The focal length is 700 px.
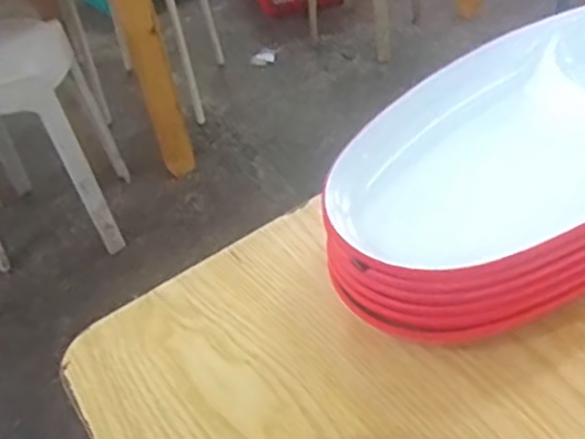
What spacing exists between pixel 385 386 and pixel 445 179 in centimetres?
14.1

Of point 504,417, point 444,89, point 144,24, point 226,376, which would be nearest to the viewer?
point 504,417

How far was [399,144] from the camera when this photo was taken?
0.463 metres

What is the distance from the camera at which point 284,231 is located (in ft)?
1.712

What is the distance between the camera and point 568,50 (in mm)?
501

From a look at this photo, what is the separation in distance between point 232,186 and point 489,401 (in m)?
1.403

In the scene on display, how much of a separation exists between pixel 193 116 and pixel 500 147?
1.561 m

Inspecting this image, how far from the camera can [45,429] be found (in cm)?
134.9

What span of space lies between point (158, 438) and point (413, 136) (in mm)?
247

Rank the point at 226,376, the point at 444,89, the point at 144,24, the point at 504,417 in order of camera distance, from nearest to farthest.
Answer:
the point at 504,417 < the point at 226,376 < the point at 444,89 < the point at 144,24

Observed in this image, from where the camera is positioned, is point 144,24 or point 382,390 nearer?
point 382,390

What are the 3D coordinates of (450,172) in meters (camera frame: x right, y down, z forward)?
(0.106, -0.032, 0.461)

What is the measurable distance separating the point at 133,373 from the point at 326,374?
123 millimetres

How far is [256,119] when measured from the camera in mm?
1933

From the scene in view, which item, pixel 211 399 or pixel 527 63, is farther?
pixel 527 63

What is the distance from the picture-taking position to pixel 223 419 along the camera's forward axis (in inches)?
16.31

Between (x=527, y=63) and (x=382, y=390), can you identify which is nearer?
(x=382, y=390)

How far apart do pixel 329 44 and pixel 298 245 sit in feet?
6.242

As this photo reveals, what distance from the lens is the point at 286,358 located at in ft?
1.449

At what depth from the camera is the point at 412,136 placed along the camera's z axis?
1.536 feet

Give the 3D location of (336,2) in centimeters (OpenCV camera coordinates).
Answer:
(14.7, -72.0, 228.4)

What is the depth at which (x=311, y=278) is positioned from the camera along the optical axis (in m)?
0.487

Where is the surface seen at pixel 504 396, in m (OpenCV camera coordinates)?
(0.122, 0.101, 0.395)
